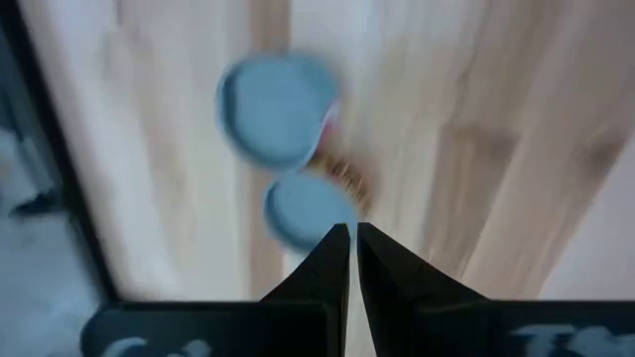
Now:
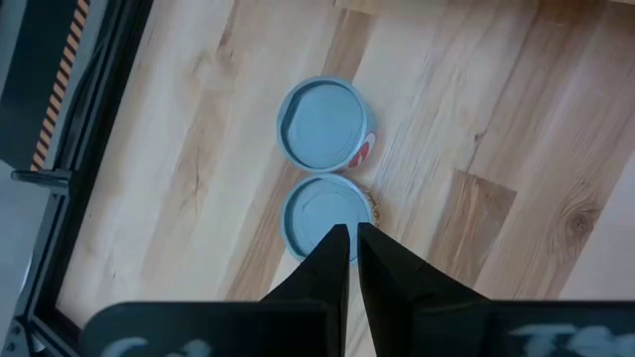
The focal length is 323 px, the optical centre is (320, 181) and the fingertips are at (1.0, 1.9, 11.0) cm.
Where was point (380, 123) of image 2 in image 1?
[343, 83]
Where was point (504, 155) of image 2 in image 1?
[500, 93]
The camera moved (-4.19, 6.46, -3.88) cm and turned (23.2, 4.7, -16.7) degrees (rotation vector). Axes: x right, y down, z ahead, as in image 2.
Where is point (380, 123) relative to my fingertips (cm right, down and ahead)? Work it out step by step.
In image 1: (343, 83)
Lens distortion: small
Corrected for the turn = (343, 83) rotated by (-23.2, -4.7, 16.7) degrees = (324, 222)
Parallax in y = 222 - 123 = 99 px
Pixels from centre = 222 - 181 = 41 px
Depth = (focal length · move down - pixels from centre · move ahead) / parallax = (323 · 6.46 - 41 · (-3.88)) / 99 = (2086.58 - (-159.08)) / 99 = 2245.66 / 99 = 22.7 cm
Right of the camera = (x - centre x) · depth / focal length = (380 - 320) · 22.7 / 323 = 4.2 cm
Down from the camera = (y - centre y) · depth / focal length = (123 - 181) · 22.7 / 323 = -4.1 cm
Offset = (right, down, depth) - fingertips = (4.2, -4.1, 22.7) - (1.0, 1.9, 11.0) = (3.2, -6.0, 11.7) cm
If I closed now, would that point be between the fingertips? no
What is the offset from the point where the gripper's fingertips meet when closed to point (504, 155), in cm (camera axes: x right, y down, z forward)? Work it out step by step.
In image 1: (500, 93)
Lens distortion: small
Corrected for the turn = (500, 93) rotated by (-23.2, -4.7, 16.7) degrees = (466, 275)
Parallax in y = 275 - 155 = 120 px
Pixels from centre = 275 - 181 = 94 px
Depth = (focal length · move down - pixels from centre · move ahead) / parallax = (323 · 6.46 - 94 · (-3.88)) / 120 = (2086.58 - (-364.72)) / 120 = 2451.3 / 120 = 20.4 cm
Right of the camera = (x - centre x) · depth / focal length = (504 - 320) · 20.4 / 323 = 11.6 cm
Down from the camera = (y - centre y) · depth / focal length = (155 - 181) · 20.4 / 323 = -1.6 cm
Offset = (right, down, depth) - fingertips = (11.6, -1.6, 20.4) - (1.0, 1.9, 11.0) = (10.6, -3.5, 9.4) cm
If I closed now, would that point be between the fingertips? no
